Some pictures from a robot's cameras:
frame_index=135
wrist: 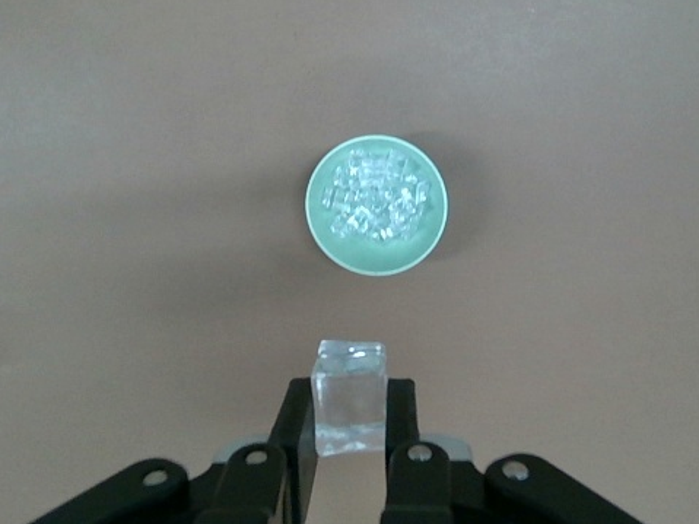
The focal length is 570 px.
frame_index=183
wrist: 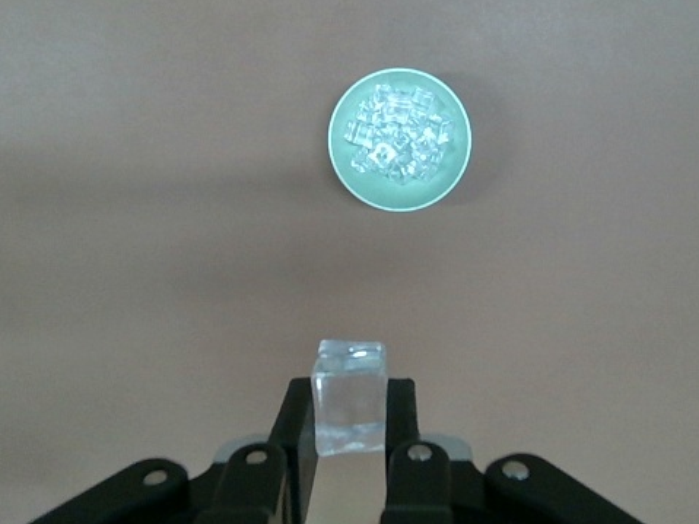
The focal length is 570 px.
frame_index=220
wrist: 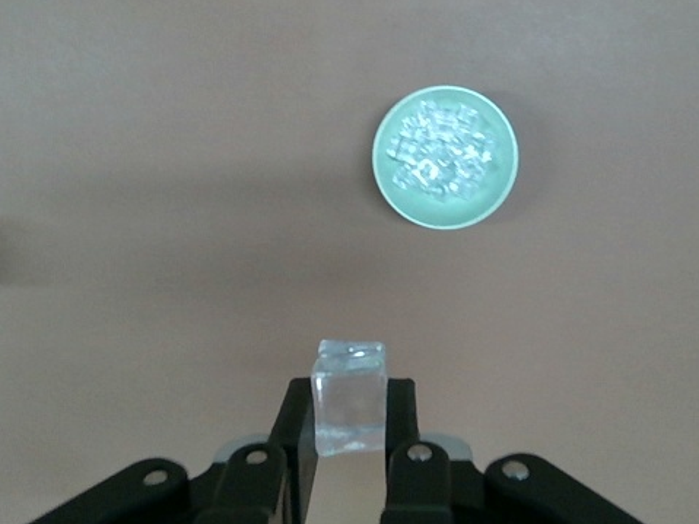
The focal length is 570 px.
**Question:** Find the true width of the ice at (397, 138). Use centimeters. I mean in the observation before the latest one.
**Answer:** 9.9

